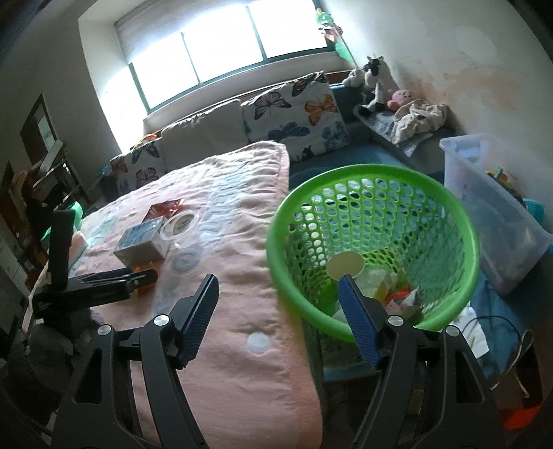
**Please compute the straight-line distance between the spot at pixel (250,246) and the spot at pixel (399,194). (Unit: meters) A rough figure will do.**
My estimate is 0.25 meters.

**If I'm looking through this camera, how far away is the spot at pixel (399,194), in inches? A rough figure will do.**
Approximately 12 inches.

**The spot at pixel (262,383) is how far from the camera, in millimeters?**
137 millimeters, roughly.

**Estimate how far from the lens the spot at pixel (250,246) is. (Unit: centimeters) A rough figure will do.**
About 27 centimeters from the camera.

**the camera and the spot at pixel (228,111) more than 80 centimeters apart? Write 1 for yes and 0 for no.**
1

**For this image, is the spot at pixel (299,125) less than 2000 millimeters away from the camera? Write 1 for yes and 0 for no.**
1

